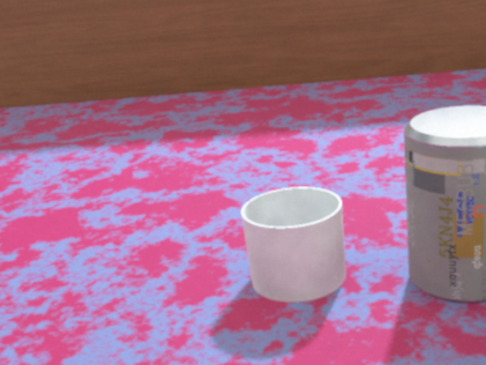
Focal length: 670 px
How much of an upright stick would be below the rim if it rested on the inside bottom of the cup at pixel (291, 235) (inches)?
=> 1.9 in.
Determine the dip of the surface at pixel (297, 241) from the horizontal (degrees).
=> 90°.
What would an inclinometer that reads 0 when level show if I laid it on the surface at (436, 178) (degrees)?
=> 90°.
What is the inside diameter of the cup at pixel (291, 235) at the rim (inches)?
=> 2.6 in.
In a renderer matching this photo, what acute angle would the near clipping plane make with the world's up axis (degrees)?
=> 20°.
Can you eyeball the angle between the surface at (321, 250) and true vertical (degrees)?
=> 1°.
